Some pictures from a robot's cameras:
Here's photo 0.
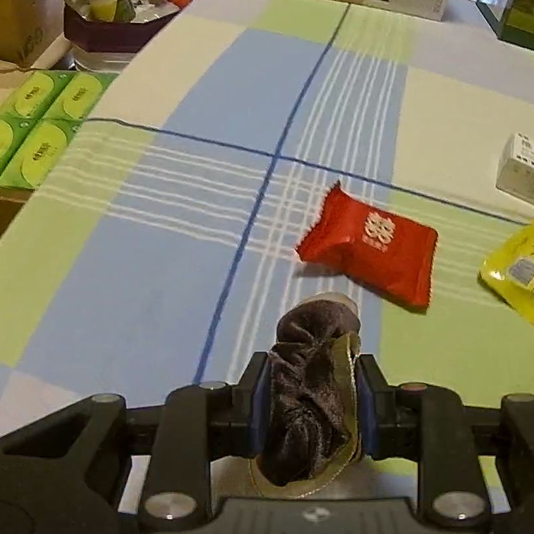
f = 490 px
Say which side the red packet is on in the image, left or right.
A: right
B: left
A: right
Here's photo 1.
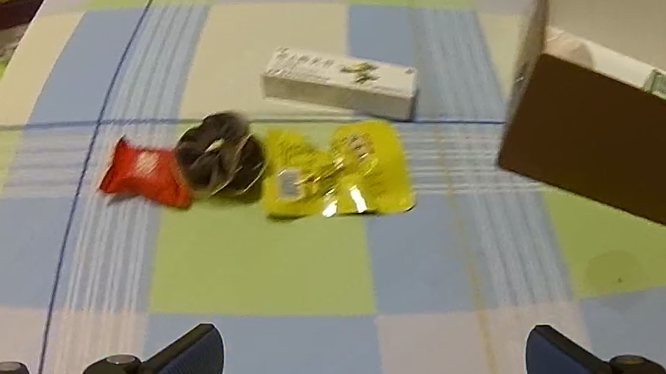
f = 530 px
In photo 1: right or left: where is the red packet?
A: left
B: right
A: left
